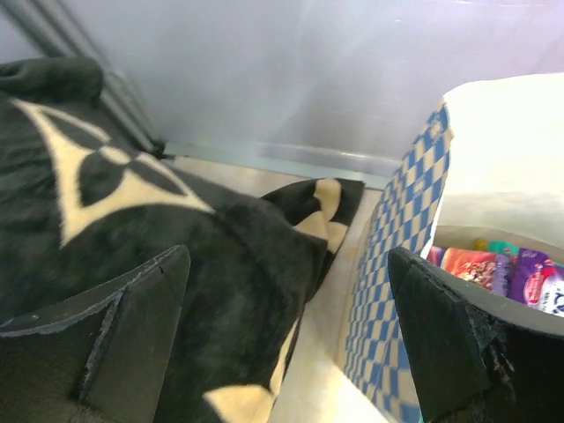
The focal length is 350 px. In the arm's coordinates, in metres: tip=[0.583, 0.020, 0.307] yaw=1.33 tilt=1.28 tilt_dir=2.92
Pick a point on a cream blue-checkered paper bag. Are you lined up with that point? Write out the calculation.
Cream blue-checkered paper bag: pixel (492, 137)
Spot straight below the gripper: (309, 321)
Gap right in the picture ≈ 0.122 m
Gap up in the picture ≈ 0.085 m
Picture right, in the arm's axes = (cos(yaw), sin(yaw)) = (cos(1.33), sin(1.33)) = (0.238, 0.971)
Picture up, in the arm's axes = (-sin(yaw), cos(yaw)) = (-0.971, 0.238)
Move = gap right × picture right + gap up × picture up = 0.122 × (0.238, 0.971) + 0.085 × (-0.971, 0.238) = (-0.053, 0.139) m
Target = tip + move = (0.583, 0.020) + (-0.053, 0.139) = (0.530, 0.159) m
Distance to move = √((-0.053)² + 0.139²) = 0.149 m
Lined up (within 0.02 m)? 0.149 ≥ 0.02, so no
